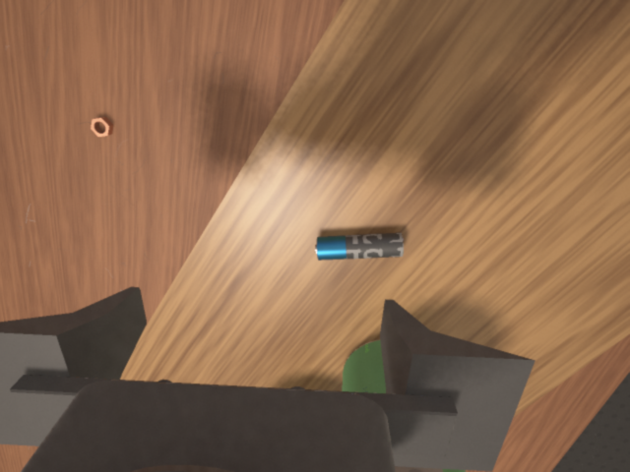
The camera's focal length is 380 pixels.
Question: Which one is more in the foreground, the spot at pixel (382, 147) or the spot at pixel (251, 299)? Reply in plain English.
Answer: Looks like the spot at pixel (382, 147).

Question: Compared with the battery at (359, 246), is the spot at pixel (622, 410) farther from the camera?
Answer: Yep.

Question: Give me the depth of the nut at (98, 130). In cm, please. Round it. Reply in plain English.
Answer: Its depth is about 22 cm.

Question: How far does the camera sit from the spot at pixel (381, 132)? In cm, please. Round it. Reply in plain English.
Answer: Roughly 21 cm from the viewpoint.

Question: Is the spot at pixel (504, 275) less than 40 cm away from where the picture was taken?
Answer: Yep.

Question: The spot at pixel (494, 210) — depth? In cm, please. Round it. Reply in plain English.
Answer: Maybe 22 cm.

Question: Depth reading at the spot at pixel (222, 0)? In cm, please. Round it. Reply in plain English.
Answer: It's about 19 cm away.

